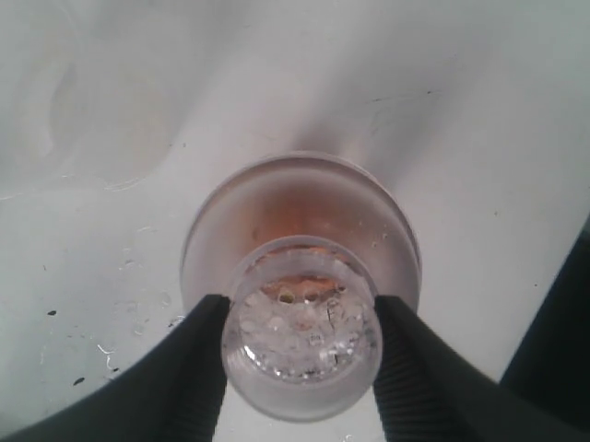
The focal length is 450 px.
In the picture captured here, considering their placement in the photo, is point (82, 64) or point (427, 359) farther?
point (82, 64)

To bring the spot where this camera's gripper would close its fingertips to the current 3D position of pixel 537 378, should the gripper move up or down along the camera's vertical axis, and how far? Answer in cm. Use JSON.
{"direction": "down", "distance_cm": 8.9}

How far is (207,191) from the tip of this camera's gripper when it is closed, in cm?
22.1

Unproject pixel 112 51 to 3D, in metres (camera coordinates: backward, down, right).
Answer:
(-0.331, -0.108, -0.131)

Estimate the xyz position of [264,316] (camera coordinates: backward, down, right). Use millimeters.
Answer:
(-103, 26, -7)

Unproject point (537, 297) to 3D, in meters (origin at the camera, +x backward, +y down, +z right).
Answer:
(-0.314, 0.067, 0.167)

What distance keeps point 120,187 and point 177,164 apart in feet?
0.150

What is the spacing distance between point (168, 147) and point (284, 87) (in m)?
0.094

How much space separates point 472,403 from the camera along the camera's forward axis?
7.4 centimetres

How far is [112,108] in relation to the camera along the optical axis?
33.2 cm

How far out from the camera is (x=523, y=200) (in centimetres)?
31.3

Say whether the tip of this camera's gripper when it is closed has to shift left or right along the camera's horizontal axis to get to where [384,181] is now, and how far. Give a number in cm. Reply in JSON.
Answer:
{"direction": "right", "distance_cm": 6.2}

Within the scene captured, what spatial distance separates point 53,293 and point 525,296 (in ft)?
1.103

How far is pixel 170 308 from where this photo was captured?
330mm

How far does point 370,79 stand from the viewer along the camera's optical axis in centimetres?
31.9

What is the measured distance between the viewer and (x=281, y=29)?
322 millimetres

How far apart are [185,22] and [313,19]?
0.301 feet

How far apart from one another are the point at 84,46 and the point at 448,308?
0.321 metres

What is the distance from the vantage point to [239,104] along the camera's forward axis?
0.325 meters

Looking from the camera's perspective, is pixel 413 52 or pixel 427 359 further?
pixel 413 52

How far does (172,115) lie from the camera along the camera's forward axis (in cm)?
32.8

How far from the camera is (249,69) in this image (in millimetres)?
324

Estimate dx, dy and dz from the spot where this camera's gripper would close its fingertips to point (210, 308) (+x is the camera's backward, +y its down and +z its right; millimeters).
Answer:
(9, -6, -22)

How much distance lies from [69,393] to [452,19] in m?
0.382
